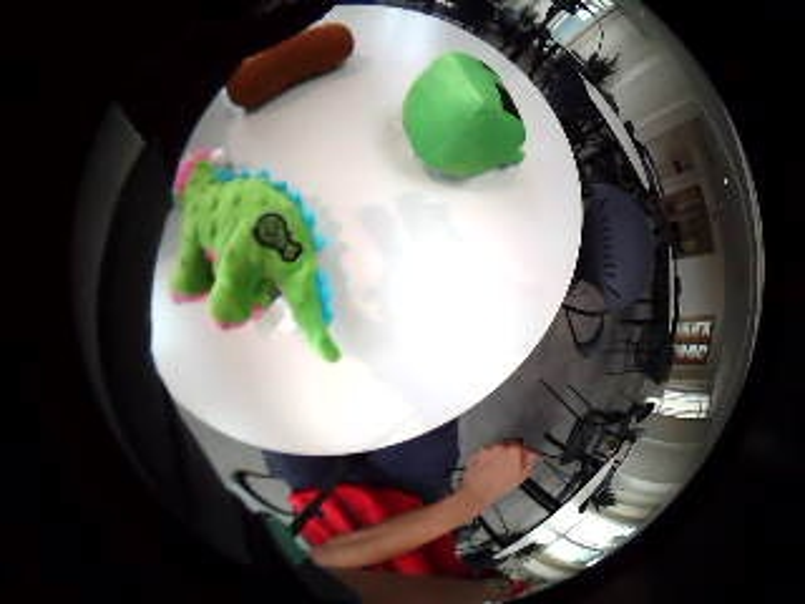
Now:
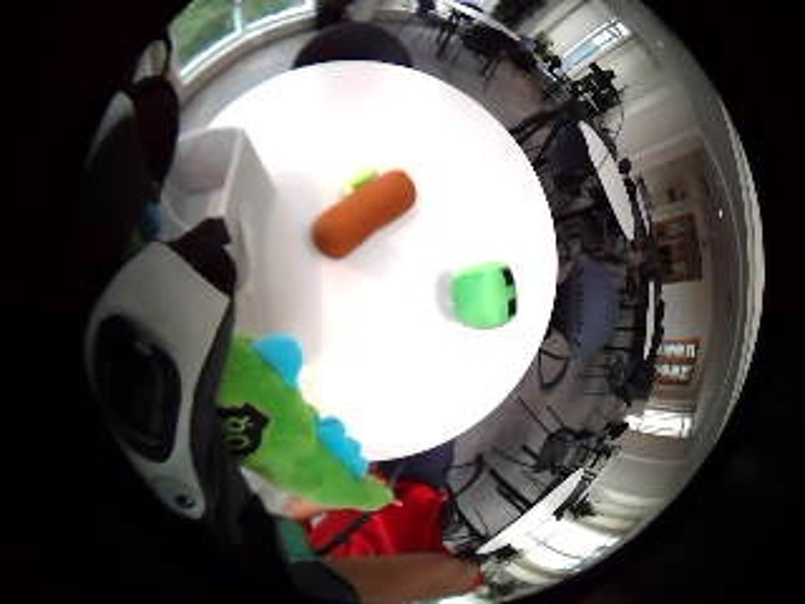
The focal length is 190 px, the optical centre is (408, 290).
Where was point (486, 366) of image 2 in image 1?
[499, 273]
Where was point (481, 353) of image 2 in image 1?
[486, 247]
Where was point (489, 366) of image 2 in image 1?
[504, 274]
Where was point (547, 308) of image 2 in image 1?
[573, 208]
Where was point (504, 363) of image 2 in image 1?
[529, 275]
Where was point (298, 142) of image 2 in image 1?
out of view
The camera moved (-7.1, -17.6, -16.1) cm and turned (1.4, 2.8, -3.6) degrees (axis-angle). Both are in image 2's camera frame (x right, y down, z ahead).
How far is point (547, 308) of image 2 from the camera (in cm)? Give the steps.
Same point in image 1: (573, 208)
Lens distortion: too large to triangulate
Depth: about 44.2 cm
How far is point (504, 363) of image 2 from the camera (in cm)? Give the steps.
Same point in image 1: (529, 275)
Lens distortion: too large to triangulate
Depth: about 39.8 cm
